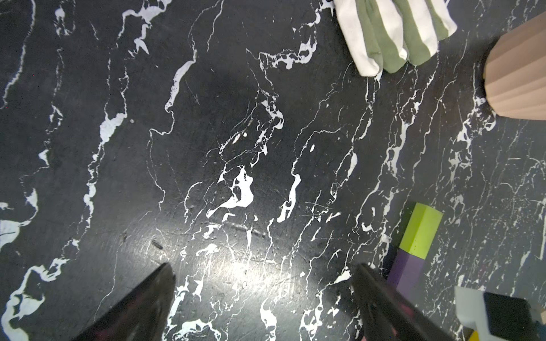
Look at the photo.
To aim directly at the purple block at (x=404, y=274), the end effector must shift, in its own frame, down.
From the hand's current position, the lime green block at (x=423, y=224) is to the right.
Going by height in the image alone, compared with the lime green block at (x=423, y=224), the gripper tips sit lower.
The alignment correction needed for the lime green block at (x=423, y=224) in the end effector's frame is 19 centimeters to the right and 8 centimeters down.
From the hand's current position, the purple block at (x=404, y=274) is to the right.
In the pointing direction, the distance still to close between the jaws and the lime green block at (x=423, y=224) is 12 centimeters.
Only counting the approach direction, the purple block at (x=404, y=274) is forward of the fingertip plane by 9 centimeters.
